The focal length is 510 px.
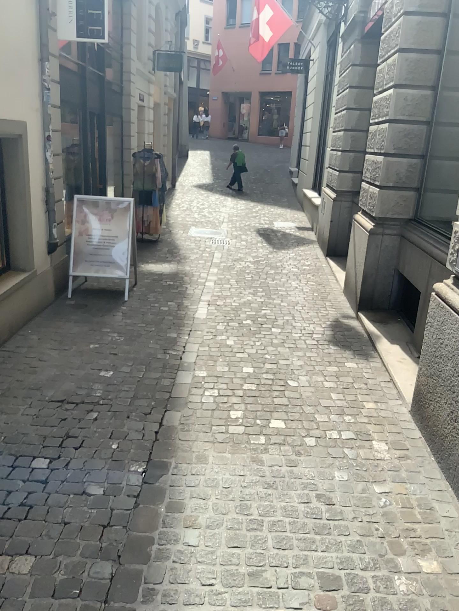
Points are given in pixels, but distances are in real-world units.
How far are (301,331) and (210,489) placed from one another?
8.55 ft

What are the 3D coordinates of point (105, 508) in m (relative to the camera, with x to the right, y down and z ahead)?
(-0.58, 0.98, 2.39)

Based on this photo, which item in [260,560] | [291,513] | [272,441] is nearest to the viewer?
[260,560]

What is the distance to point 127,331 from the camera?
4.64 meters

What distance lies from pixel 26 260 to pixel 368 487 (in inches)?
140

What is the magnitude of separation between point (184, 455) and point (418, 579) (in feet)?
4.31

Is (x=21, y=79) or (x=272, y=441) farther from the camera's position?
(x=21, y=79)

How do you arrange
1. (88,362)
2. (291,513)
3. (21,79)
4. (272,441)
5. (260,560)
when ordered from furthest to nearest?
(21,79)
(88,362)
(272,441)
(291,513)
(260,560)

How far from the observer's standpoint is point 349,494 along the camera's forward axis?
257 centimetres

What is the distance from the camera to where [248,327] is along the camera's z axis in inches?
194

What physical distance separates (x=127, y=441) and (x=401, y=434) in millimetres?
1675

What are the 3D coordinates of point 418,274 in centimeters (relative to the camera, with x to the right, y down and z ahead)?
(173, -22, 465)

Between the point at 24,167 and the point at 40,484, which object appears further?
the point at 24,167

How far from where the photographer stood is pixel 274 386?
376cm

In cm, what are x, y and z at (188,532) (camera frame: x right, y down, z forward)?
(-18, 104, 227)

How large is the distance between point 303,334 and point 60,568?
329cm

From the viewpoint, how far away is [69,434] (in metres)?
2.99

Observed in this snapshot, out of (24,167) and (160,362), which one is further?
(24,167)

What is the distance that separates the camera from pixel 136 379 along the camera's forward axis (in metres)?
3.75

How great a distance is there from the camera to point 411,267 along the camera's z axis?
4.80 metres

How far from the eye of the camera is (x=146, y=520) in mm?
2328

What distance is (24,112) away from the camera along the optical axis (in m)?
4.55

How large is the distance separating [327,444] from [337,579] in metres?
1.03
